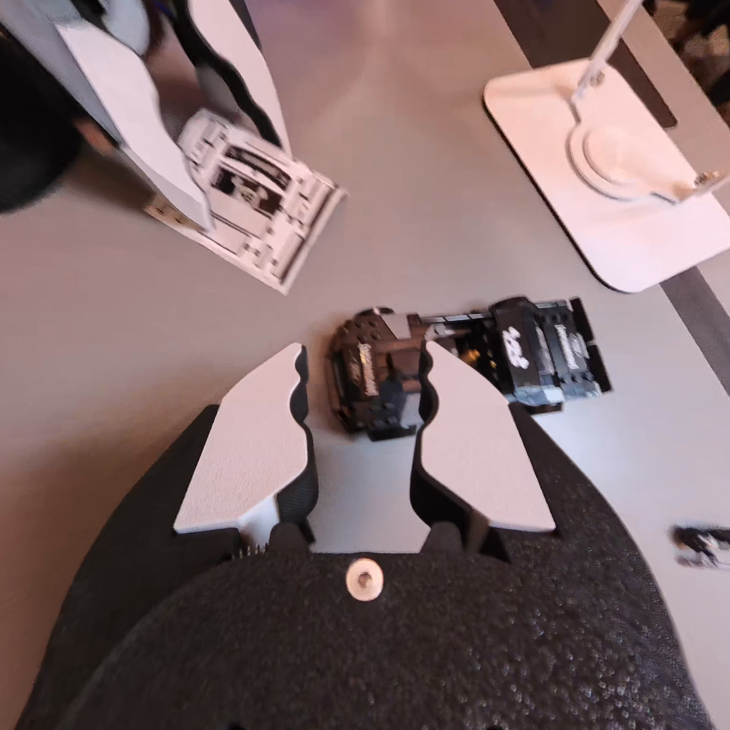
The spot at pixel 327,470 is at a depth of 18.0 cm.
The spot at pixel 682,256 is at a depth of 26.1 cm.
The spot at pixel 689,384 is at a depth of 23.3 cm.
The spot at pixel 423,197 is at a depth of 24.0 cm.
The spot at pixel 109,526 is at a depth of 6.1 cm.
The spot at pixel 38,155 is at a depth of 18.7 cm.
